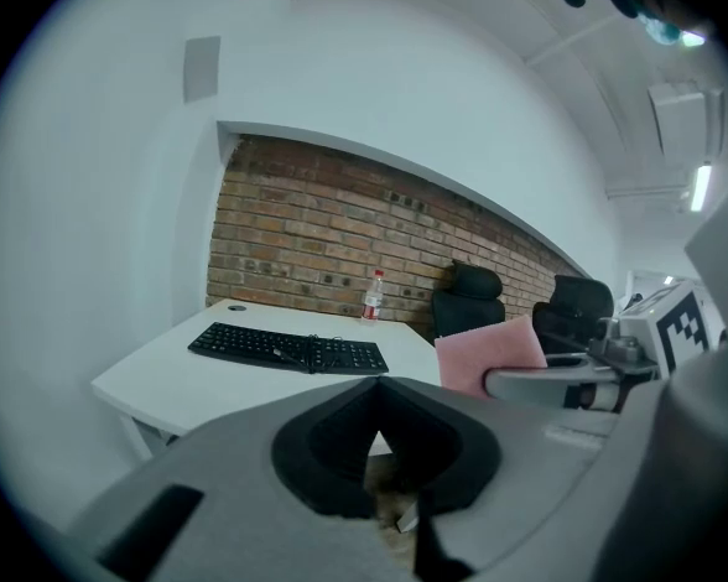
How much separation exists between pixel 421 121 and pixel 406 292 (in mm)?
758

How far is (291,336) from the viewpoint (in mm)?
457

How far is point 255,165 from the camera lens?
0.628 metres

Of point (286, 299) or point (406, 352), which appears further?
point (286, 299)

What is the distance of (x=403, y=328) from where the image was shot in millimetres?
785

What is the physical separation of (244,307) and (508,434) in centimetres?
78.8

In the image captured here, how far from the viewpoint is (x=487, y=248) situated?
940 millimetres

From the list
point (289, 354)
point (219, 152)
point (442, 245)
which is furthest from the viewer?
point (442, 245)

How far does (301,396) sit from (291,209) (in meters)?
0.767

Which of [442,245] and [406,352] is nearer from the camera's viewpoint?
[406,352]

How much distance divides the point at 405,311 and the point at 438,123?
87.4 centimetres

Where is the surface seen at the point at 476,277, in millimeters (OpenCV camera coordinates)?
(524, -61, 794)

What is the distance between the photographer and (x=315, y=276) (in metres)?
0.760

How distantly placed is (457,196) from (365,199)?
1.618 ft

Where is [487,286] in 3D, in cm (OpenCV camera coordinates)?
(59.9, -2.1, 80.8)

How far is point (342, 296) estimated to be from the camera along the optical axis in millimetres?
800

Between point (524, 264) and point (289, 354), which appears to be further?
point (524, 264)

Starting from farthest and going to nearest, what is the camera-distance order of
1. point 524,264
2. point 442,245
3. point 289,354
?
point 524,264 → point 442,245 → point 289,354

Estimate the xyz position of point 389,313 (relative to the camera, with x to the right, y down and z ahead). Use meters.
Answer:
(0.118, 0.107, 0.863)

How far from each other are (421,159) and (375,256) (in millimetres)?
445

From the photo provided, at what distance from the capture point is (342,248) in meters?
0.767

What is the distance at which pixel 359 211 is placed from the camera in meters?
0.756

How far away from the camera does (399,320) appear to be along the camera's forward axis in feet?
2.883
